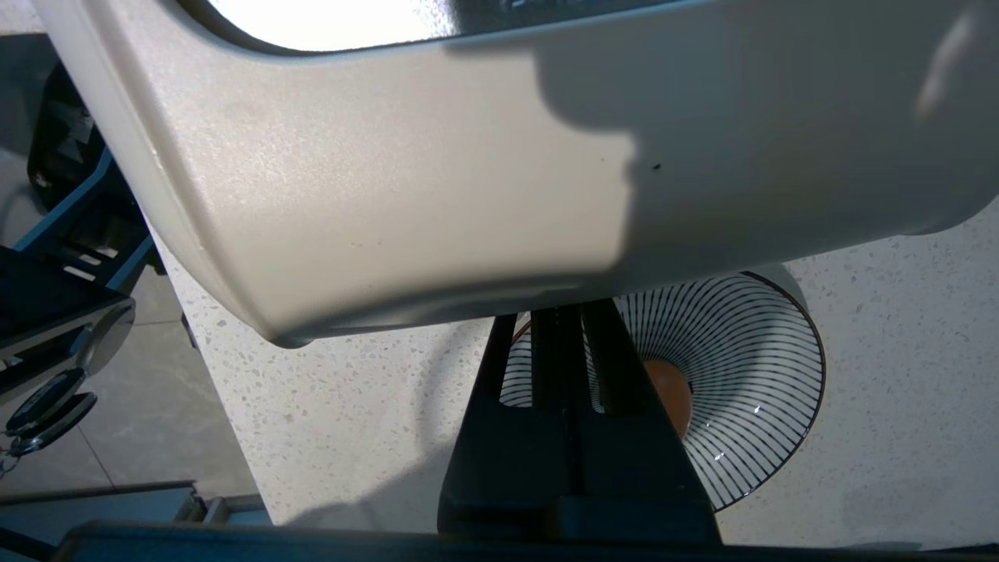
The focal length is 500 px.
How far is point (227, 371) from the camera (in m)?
0.268
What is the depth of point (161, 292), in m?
1.314
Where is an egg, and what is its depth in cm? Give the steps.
Position in the image: (667, 379)
Opposite edges: (659, 361), (688, 423)
Apparent span = sqrt((688 - 659)^2 + (423 - 361)^2) = 68 px
Real span: about 3.4 cm
Depth = focal length * real span / apparent span = 500 * 3.4 / 68 = 25.0 cm
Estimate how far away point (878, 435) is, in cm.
33.0
